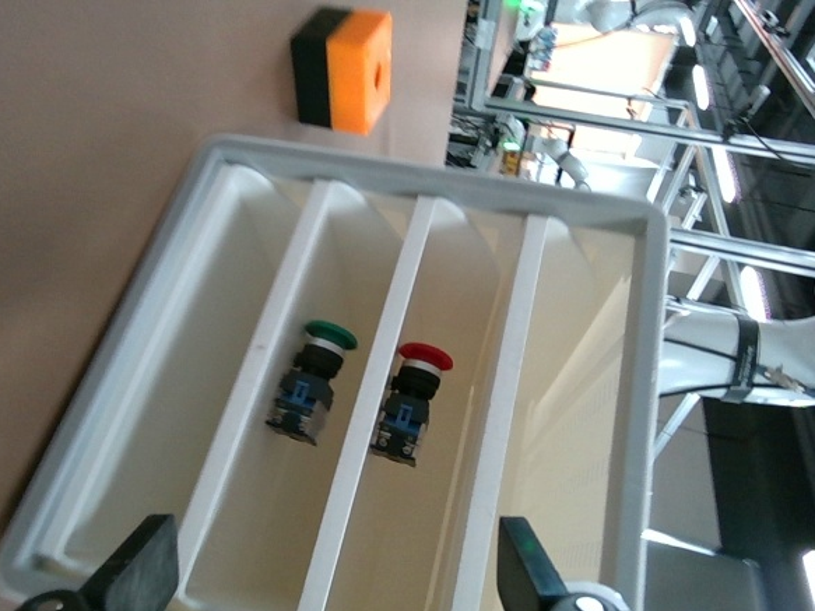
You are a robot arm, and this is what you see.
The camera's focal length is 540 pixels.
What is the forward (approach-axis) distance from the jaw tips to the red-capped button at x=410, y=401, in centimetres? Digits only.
19.3
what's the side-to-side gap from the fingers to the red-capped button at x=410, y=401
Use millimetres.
35 to the right
